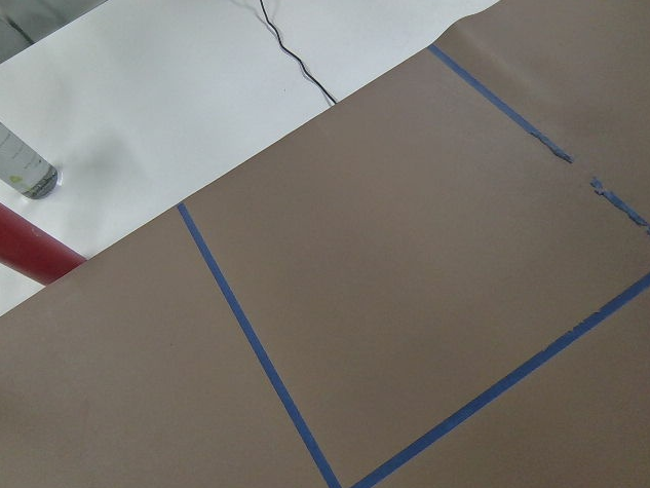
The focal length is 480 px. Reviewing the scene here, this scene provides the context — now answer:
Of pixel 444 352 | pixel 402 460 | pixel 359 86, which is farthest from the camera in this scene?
pixel 359 86

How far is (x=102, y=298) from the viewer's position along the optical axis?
0.583 meters

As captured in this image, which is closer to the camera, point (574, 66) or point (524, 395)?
point (524, 395)

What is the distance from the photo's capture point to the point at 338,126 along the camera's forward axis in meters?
0.629

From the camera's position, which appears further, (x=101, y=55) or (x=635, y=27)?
(x=101, y=55)

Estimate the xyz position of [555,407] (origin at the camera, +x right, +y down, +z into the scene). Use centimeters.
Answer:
(20.9, 14.8, 43.1)

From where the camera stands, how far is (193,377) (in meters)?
0.515

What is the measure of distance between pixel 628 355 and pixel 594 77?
341 millimetres

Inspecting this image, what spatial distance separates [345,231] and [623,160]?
31.7cm

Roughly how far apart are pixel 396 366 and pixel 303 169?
0.274 metres

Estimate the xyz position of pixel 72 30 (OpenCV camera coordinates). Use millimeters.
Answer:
(-548, -464, 1038)

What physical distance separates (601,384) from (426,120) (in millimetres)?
354

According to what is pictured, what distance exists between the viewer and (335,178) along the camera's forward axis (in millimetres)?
594

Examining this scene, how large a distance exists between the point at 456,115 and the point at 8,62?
982mm

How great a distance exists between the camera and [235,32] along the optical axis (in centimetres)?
92.0

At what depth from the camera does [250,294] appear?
1.793 feet

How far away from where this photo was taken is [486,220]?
527 millimetres

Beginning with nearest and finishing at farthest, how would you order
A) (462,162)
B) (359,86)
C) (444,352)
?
(444,352) < (462,162) < (359,86)

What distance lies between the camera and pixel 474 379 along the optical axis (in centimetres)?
45.6

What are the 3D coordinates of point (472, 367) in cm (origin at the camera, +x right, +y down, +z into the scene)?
(14.3, 11.9, 46.1)

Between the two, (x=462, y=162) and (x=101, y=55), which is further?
(x=101, y=55)

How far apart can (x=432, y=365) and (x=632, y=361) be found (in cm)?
17.9

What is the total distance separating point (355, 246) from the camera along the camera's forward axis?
54.6 cm
